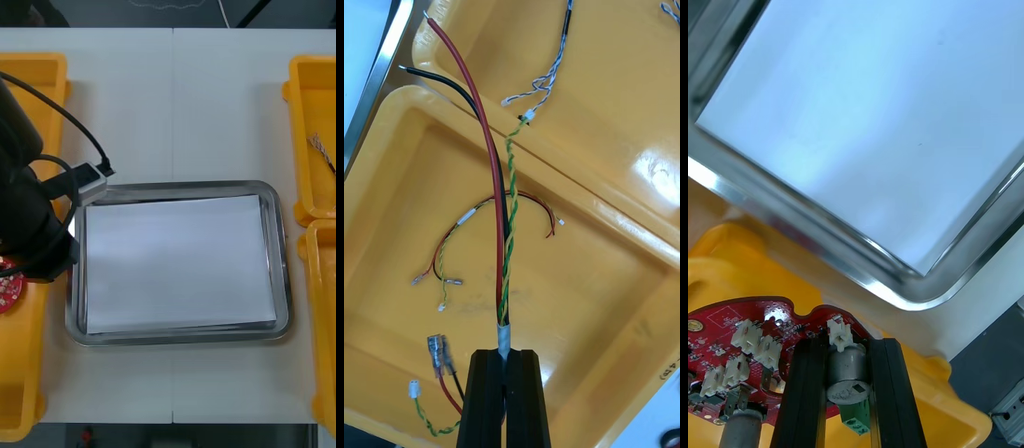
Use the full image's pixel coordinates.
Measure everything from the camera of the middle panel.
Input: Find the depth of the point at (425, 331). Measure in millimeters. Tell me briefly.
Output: 315 millimetres, roughly.
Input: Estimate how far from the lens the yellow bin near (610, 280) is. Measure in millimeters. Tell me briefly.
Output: The camera is 310 millimetres from the yellow bin near (610, 280).
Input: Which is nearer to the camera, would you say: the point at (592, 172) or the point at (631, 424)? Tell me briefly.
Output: The point at (592, 172) is closest.
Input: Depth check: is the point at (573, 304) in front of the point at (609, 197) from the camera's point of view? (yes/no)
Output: No
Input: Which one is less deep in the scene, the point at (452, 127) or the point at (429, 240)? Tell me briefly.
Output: The nearer one is the point at (452, 127).
